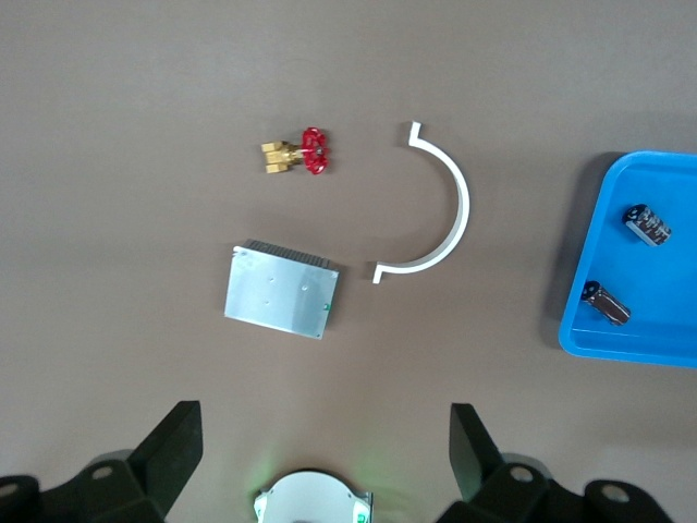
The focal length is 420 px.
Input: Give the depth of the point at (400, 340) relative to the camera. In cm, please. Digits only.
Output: 58.7
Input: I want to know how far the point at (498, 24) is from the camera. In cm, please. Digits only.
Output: 44.9
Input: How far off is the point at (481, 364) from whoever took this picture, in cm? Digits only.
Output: 59.5
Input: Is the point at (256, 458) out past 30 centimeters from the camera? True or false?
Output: true
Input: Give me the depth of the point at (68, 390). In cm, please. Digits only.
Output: 64.2
